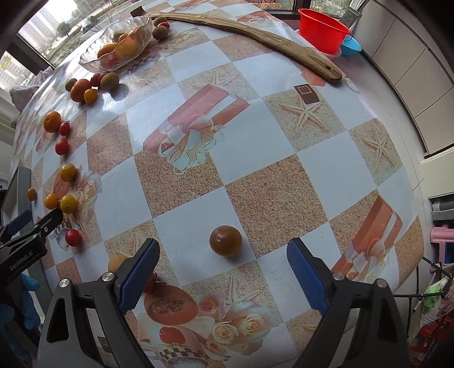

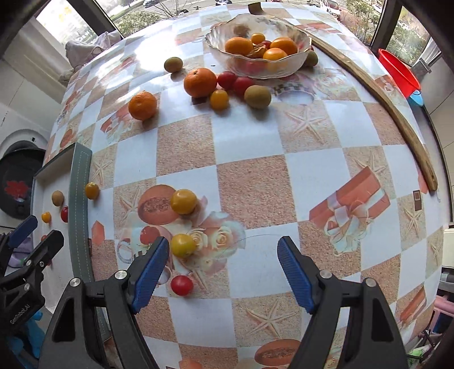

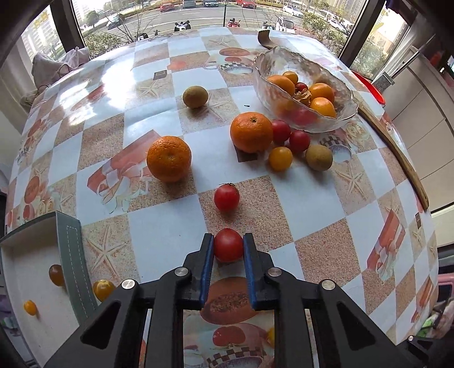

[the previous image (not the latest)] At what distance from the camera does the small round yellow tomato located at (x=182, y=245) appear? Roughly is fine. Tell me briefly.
About 14 centimeters.
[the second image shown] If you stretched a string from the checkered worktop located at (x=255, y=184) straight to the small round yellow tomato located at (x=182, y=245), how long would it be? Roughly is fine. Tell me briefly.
8 centimeters
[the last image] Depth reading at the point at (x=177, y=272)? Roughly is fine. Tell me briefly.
7 centimeters from the camera.
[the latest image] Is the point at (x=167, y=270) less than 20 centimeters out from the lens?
Yep
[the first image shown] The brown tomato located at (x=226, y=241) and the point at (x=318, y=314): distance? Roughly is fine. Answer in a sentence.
They're about 11 centimeters apart.
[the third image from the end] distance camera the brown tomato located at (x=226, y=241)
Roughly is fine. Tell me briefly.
Roughly 11 centimeters from the viewpoint.
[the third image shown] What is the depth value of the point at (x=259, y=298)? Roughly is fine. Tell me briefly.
6 centimeters or so.
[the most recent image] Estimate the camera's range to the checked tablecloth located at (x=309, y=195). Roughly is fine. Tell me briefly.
15 centimeters or so.
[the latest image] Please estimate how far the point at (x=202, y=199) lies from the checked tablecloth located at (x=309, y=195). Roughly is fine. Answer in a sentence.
I get 10 centimeters.
